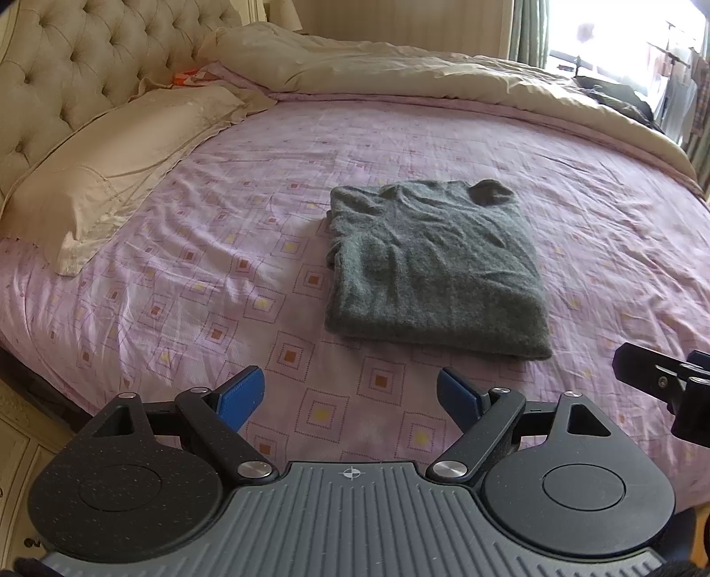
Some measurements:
Question: How far is the cream duvet at (x=400, y=75) away from the point at (x=111, y=172)?
Answer: 71.2 cm.

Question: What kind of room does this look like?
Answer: It looks like a bedroom with a window at the back.

Question: How far does the folded sweater at (x=433, y=266) sit from the pink patterned bedsheet at (x=248, y=186)?
Answer: 31.2 cm.

Question: If you measured straight from point (x=195, y=487) to point (x=593, y=352) with a ruler, what would you get?
Answer: 34.0 cm.

Question: How much extra distance from the camera does the cream duvet at (x=400, y=75) have compared with the point at (x=111, y=172)?
Answer: 27.7 cm.

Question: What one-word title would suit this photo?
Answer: Laundry

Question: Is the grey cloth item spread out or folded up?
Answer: It is folded up into a rough rectangle.

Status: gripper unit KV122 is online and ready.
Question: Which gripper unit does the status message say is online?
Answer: Unit KV122

